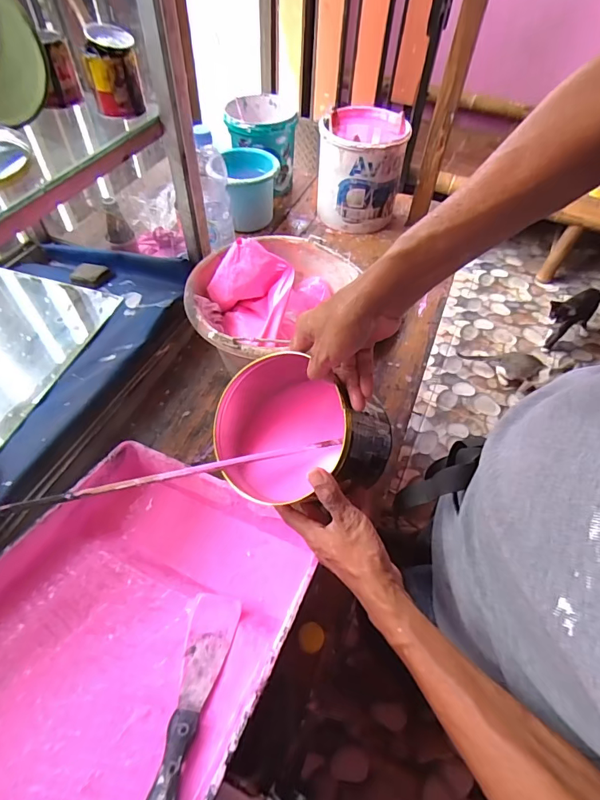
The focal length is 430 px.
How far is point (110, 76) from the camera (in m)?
0.48
